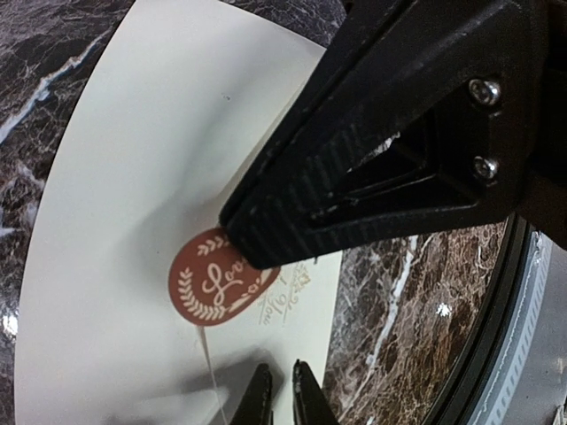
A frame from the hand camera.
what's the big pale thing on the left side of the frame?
It looks like a white paper item, maybe an envelope or card, lying on a dark marbled surface.
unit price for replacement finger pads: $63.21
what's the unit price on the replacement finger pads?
$63.21
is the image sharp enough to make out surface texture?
Yes, it's a bit grainy but the veining on the dark surface is clearly visible.
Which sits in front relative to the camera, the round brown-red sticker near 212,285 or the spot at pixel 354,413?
the round brown-red sticker near 212,285
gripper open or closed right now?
looks open
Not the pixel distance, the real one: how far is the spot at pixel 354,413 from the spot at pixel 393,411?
2.7 cm
